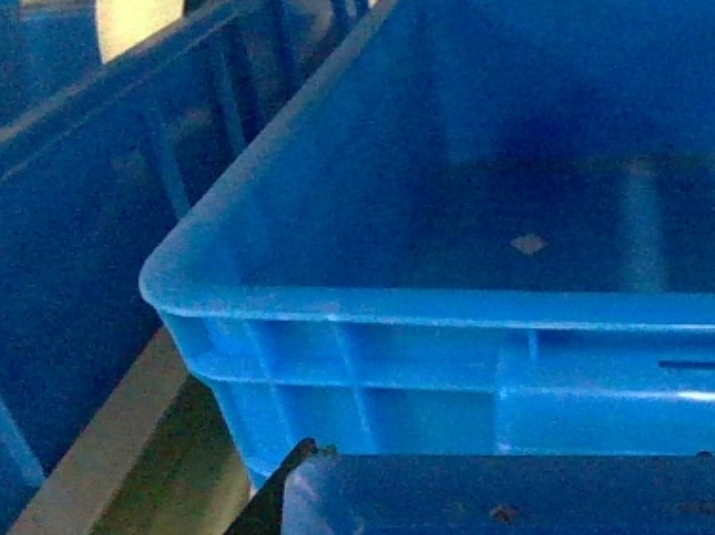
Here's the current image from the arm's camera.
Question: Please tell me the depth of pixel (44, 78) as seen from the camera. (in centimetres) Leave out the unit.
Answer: 65.8

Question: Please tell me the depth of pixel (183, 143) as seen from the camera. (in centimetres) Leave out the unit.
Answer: 52.3

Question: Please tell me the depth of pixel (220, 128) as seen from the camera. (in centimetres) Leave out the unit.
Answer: 57.7

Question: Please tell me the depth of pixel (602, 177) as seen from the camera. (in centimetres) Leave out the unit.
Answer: 56.3

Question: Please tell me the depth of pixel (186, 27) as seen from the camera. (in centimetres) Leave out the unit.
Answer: 51.3

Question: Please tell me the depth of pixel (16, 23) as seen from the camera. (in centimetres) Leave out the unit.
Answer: 64.2

